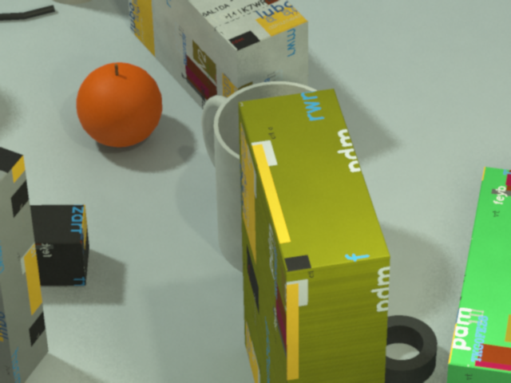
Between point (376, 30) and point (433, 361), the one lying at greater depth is point (376, 30).
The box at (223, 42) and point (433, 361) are thirty centimetres apart.
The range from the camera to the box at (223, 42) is one hundred fifty-five centimetres.
